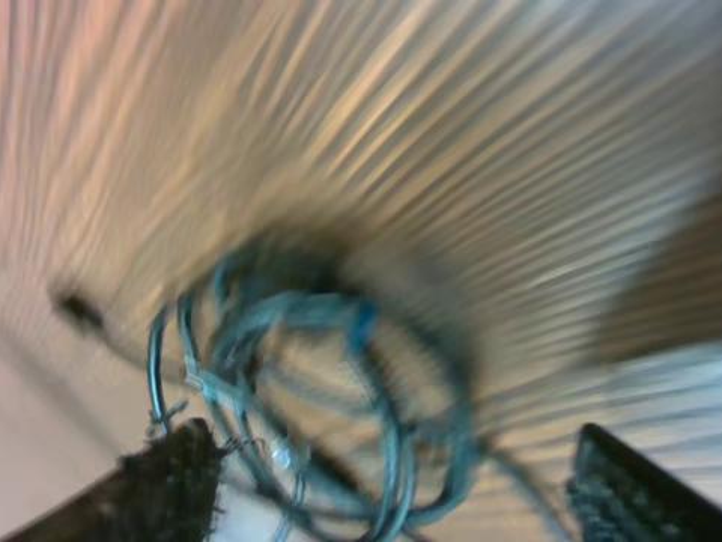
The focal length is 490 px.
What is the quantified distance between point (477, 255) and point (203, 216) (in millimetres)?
82

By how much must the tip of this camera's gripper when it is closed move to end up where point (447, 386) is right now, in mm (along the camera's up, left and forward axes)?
(4, -15, 34)

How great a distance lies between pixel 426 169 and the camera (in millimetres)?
91

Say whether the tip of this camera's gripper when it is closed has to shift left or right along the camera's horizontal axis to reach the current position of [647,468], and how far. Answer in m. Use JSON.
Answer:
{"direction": "right", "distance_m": 0.035}

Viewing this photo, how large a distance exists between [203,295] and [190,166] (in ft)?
0.176

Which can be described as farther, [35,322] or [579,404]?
[35,322]

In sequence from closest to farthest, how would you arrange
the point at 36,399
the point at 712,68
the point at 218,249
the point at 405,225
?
the point at 712,68 < the point at 405,225 < the point at 218,249 < the point at 36,399

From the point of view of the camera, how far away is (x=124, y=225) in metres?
0.170

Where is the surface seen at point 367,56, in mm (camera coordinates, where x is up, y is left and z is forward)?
(37, -1, 84)

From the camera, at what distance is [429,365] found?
128 millimetres

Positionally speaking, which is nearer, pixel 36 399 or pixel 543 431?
pixel 543 431

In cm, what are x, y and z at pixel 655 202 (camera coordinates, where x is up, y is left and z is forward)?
(1.1, -4.6, 7.2)

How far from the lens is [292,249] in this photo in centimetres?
12.8

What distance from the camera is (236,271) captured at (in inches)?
5.88

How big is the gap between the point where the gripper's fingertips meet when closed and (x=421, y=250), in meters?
0.040

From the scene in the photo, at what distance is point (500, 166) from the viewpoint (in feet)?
0.272

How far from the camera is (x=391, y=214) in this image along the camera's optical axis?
10.3cm

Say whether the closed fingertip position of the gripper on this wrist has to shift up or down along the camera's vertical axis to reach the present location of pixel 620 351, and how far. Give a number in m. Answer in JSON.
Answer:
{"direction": "up", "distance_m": 0.018}

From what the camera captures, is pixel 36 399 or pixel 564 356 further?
pixel 36 399

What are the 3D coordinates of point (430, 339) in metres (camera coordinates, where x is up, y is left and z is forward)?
(-0.017, -0.018, 0.121)

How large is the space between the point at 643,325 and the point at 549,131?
41 mm

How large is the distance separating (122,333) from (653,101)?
239 mm

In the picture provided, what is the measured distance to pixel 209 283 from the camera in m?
0.163

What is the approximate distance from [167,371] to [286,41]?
0.186m

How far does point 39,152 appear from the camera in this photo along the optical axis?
0.171m

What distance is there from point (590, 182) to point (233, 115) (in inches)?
3.01

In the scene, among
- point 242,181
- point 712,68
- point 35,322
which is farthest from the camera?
point 35,322
